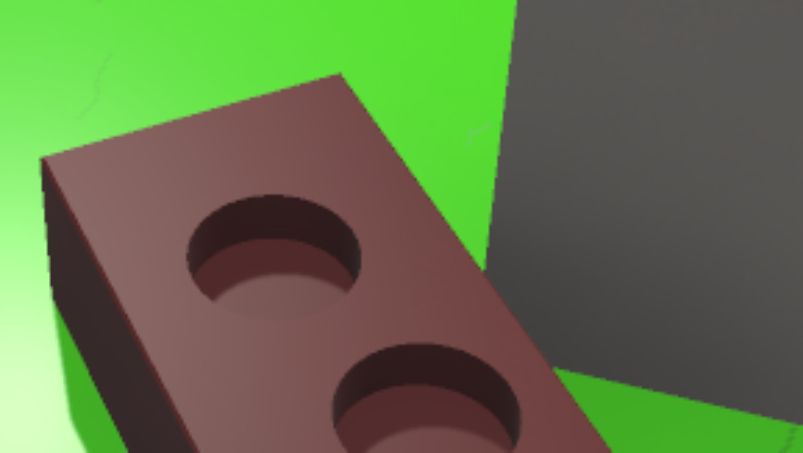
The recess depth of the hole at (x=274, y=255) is 8 millimeters.
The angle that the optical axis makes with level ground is 45 degrees.
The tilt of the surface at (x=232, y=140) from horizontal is 0 degrees.
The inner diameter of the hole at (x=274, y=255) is 23 millimeters.
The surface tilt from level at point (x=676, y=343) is 90 degrees.
